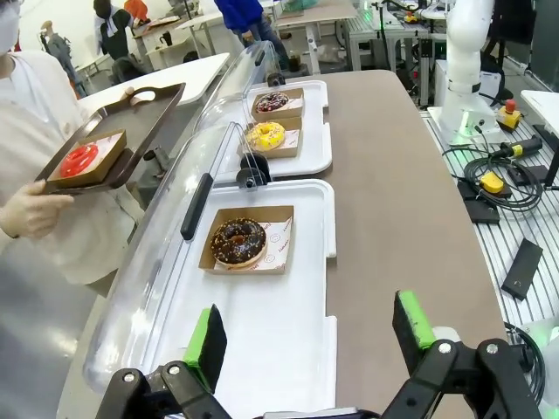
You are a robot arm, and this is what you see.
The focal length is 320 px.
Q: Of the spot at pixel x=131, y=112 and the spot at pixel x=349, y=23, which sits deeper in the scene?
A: The spot at pixel x=349, y=23.
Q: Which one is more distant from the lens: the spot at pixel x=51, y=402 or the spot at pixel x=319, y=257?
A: The spot at pixel x=51, y=402.
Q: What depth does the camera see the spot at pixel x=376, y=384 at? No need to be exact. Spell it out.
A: Thirty-four centimetres.
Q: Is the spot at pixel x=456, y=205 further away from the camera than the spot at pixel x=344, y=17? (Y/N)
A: N.
